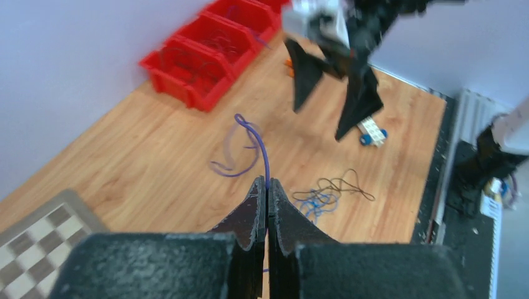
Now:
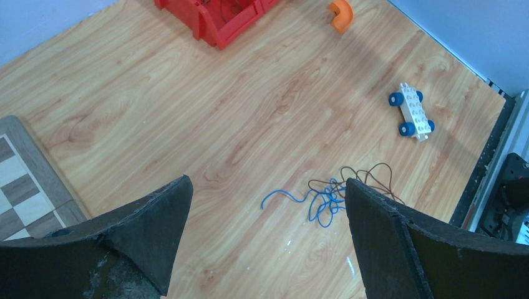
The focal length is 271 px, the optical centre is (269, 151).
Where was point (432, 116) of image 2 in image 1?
[385, 126]
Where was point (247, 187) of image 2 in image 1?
hidden
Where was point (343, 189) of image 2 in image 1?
[323, 197]
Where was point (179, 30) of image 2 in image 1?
[175, 105]
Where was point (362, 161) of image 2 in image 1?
[334, 171]
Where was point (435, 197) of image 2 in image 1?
[402, 188]
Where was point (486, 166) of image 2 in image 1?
[442, 155]
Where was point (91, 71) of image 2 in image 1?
[116, 148]
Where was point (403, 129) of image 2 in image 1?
[363, 140]
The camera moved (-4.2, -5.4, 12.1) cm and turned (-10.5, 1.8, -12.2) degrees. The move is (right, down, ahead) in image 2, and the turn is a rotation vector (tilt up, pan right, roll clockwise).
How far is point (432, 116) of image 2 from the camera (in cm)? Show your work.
Same point in image 1: (385, 126)
Lens distortion: small
Corrected for the turn = (385, 126) rotated by (10.5, -1.8, 12.2) degrees = (386, 101)
Disparity in x = 386 - 432 = -46 px
Pixels from centre = 386 - 269 = 117 px
Depth = (focal length * move right - pixels from centre * move ahead) / disparity = (271 * (-4.2) - 117 * 12.1) / (-46) = (-1138.2 - 1415.7) / (-46) = -2553.9 / (-46) = 55.5 cm
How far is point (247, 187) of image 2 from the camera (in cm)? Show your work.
Same point in image 1: hidden, so can't triangulate
Depth by eye: about 42.0 cm
